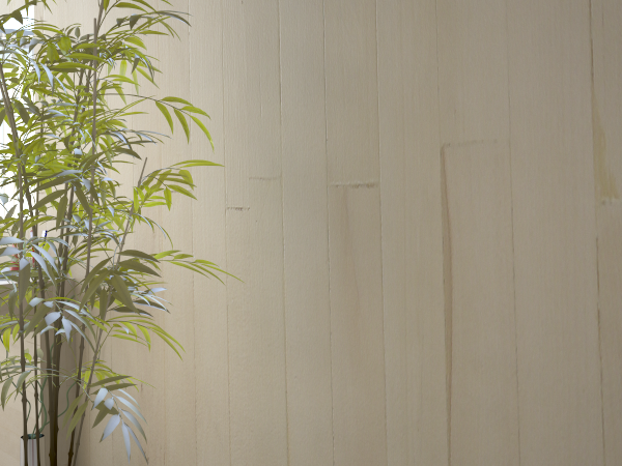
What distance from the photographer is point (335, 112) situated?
2.15m

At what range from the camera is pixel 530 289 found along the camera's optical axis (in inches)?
68.2

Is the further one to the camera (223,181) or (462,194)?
(223,181)

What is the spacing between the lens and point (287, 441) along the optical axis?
235cm

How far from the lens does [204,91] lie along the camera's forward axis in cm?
259

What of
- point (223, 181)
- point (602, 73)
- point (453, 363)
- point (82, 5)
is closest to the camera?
point (602, 73)

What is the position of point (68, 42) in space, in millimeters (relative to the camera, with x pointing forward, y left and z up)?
(1821, 490, 385)

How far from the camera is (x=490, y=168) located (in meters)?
1.79

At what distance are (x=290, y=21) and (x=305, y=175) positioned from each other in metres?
0.39

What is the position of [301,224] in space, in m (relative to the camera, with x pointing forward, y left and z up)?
(2.27, 0.02, 0.02)

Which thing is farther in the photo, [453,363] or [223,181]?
[223,181]

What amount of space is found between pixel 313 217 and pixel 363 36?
457mm

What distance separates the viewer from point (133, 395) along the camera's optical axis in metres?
3.01

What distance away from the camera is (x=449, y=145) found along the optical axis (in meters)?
1.87

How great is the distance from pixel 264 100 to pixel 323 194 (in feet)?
1.11

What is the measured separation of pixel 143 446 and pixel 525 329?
1615mm

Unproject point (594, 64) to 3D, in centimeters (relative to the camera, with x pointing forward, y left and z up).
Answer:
(159, -49, 29)

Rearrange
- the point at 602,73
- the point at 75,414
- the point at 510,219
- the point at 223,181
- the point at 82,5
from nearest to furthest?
the point at 602,73
the point at 510,219
the point at 75,414
the point at 223,181
the point at 82,5

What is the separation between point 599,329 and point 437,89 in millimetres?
583

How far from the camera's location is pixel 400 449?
2030mm

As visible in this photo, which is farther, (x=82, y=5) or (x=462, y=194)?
(x=82, y=5)

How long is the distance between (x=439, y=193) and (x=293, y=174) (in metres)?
0.49

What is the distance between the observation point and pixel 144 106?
2879 millimetres
